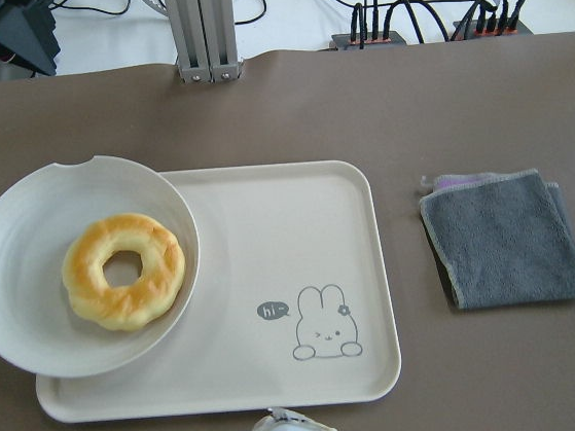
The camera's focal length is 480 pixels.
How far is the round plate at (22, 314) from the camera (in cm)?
44.8
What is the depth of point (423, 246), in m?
0.450
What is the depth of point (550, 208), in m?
0.451
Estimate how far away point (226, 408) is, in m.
0.390
